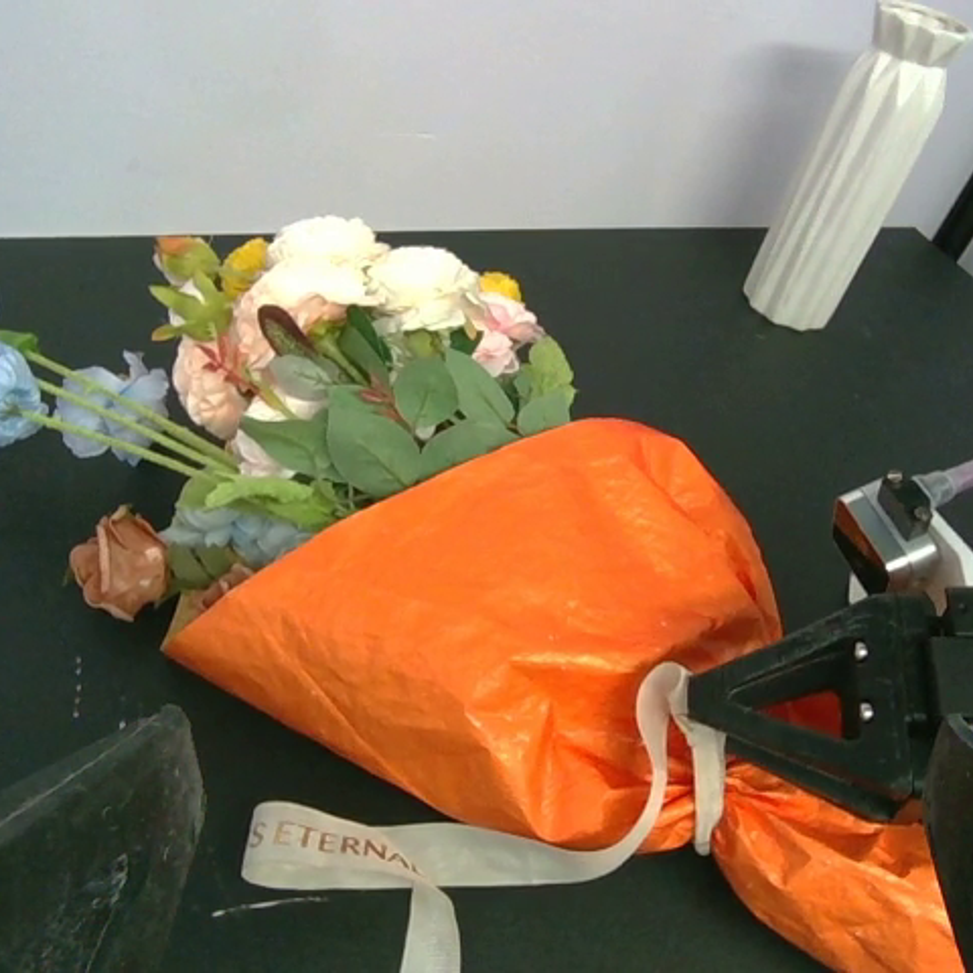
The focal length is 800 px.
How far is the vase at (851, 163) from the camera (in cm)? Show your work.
Actual size ≈ 7.2 cm
Endpoints: (814, 145), (900, 187)
Apparent size = √((900 − 814)² + (187 − 145)²) = 96 px
Depth = focal length × actual size / apparent size = 800 × 7.2 / 96 = 60.0 cm
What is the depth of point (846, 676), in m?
0.277
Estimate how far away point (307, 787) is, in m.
0.338
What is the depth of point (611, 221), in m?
0.739
